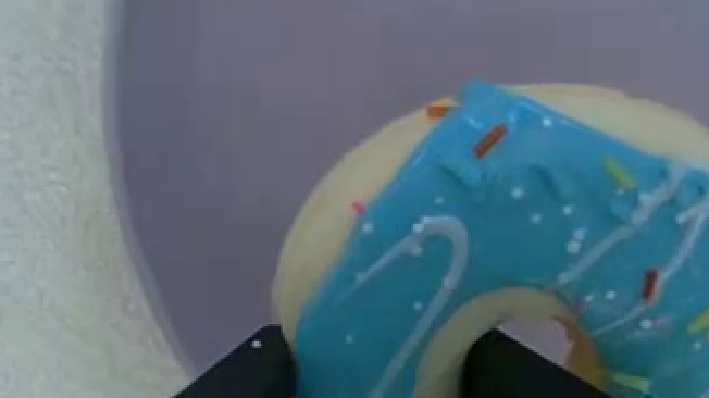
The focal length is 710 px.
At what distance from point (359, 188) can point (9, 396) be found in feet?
0.402

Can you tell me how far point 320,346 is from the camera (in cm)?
8.9

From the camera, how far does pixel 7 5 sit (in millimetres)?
144

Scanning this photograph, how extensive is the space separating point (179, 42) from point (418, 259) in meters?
0.084

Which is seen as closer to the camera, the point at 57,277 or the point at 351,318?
the point at 351,318

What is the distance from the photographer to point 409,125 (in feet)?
0.312

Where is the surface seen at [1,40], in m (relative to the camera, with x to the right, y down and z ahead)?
(-0.074, -0.033, 0.146)

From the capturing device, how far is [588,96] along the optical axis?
9.7cm

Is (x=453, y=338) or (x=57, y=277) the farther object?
(x=57, y=277)

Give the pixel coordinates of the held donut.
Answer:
[551,351]

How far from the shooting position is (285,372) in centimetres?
9.2

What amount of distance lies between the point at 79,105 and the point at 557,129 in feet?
0.343

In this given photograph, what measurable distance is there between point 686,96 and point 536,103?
0.232 feet

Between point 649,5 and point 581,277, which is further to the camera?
point 649,5

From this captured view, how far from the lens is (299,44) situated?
0.142 metres

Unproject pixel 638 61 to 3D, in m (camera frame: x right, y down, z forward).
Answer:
(0.056, -0.027, 0.143)

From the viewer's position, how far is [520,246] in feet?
0.285

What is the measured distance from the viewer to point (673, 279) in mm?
90
